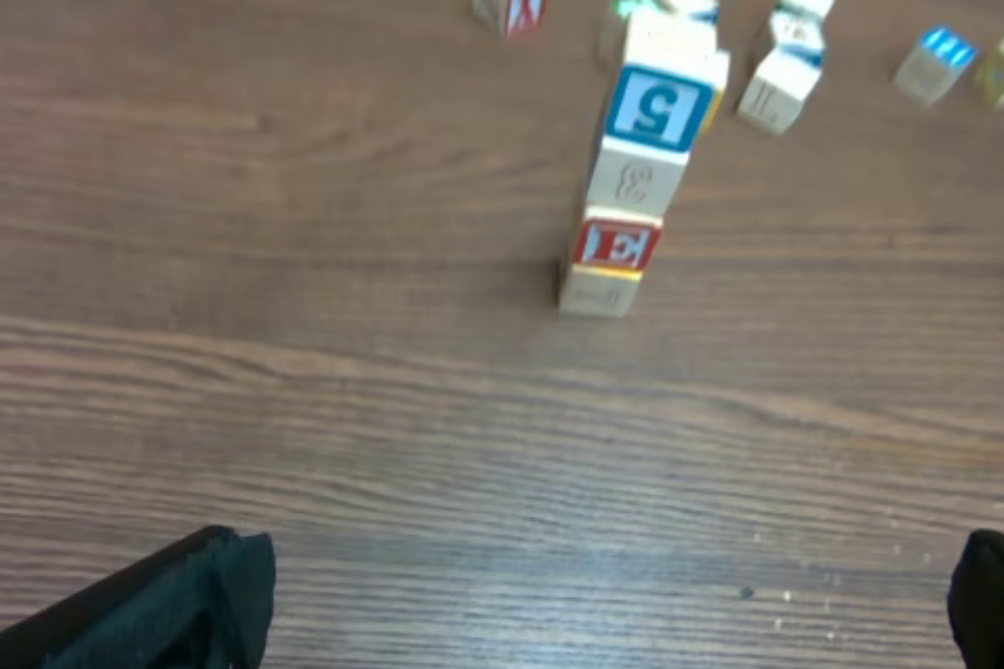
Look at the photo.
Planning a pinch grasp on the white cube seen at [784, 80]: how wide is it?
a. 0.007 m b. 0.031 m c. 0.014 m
b
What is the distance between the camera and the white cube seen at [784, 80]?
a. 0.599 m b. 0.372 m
b
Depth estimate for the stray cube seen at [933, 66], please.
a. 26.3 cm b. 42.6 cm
b
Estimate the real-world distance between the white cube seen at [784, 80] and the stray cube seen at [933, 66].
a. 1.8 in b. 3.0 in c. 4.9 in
c
